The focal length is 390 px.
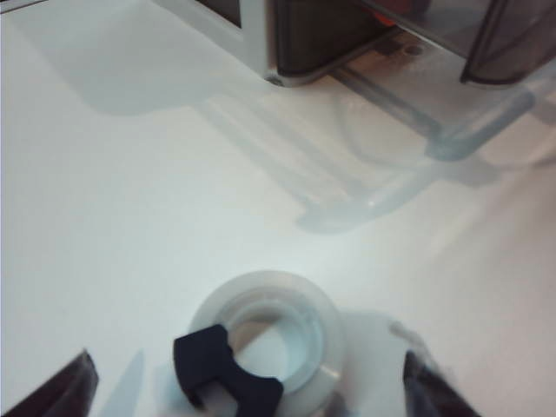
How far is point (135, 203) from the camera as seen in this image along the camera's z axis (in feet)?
0.557

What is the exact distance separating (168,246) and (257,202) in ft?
0.134

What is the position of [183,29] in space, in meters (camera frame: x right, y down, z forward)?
(-0.067, -0.118, 0.260)

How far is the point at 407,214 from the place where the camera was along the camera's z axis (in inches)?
6.49

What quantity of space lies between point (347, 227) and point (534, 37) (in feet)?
0.296

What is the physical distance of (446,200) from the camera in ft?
0.556

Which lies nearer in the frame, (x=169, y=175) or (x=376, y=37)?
(x=169, y=175)

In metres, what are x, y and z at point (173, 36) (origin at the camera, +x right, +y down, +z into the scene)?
(-0.072, -0.112, 0.255)

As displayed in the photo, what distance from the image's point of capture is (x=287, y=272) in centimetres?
14.4

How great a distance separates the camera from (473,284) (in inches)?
5.70

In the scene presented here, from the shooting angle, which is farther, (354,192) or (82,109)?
(82,109)

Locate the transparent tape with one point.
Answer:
(271,334)

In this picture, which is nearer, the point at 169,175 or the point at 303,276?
the point at 303,276

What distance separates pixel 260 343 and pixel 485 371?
0.238 feet

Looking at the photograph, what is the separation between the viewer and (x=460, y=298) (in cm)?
14.1

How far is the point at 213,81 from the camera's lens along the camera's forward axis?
224 millimetres

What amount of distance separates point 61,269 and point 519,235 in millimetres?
179

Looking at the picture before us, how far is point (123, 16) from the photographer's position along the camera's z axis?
0.270 meters
